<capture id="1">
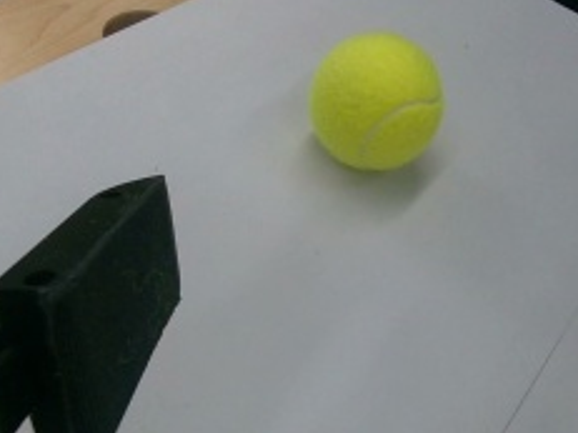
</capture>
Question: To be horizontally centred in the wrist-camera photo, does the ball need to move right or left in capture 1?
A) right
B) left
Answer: B

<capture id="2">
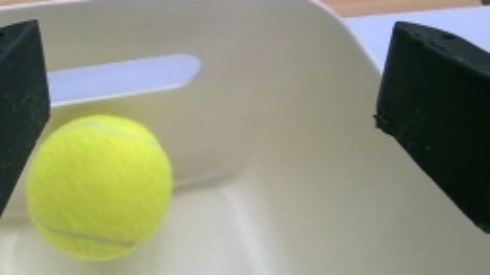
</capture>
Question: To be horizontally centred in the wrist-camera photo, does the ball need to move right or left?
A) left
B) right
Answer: B

